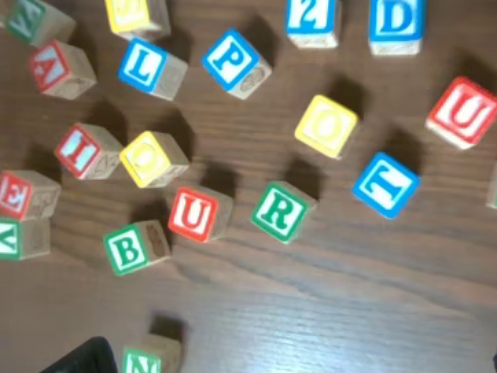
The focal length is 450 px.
Would it be false to say the red-framed cube @ <464, 114> is to the left of the yellow-faced cube @ <330, 121> from the camera's view? yes
One person says the yellow-faced cube @ <330, 121> is left of the red-framed cube @ <464, 114> in the camera view; another says right. Which word did the mistaken person use: left or right? right
